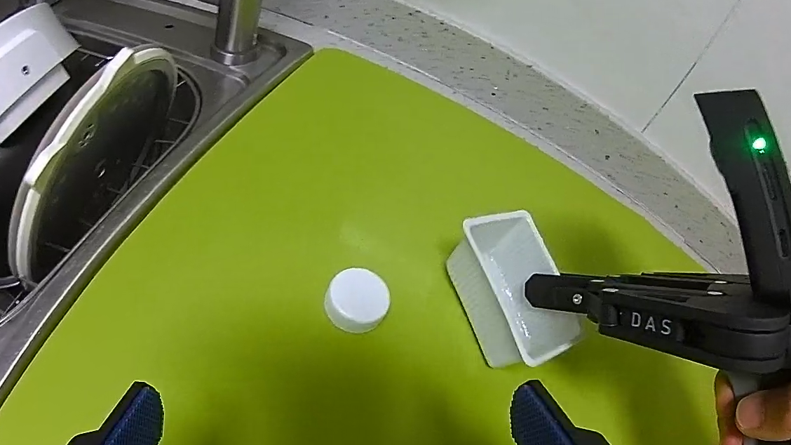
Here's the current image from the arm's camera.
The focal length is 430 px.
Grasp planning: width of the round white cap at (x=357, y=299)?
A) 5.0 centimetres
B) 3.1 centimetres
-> B
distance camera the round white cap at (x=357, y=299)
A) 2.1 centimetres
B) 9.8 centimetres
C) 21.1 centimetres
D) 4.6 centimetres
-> C
